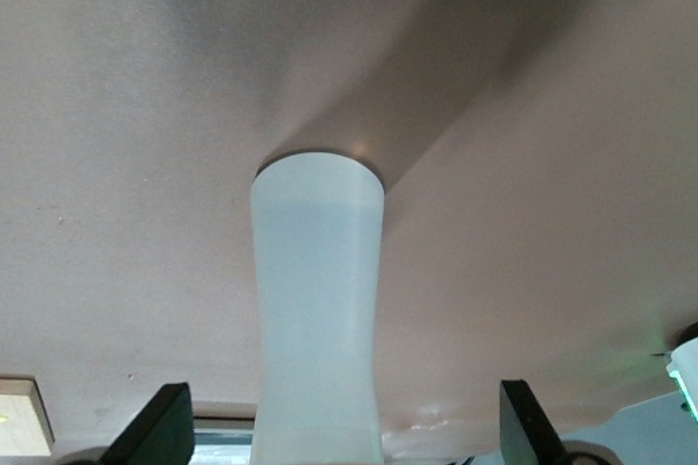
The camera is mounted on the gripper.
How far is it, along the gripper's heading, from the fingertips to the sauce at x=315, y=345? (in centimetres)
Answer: 5.2 cm
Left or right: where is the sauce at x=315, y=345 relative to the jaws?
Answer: left
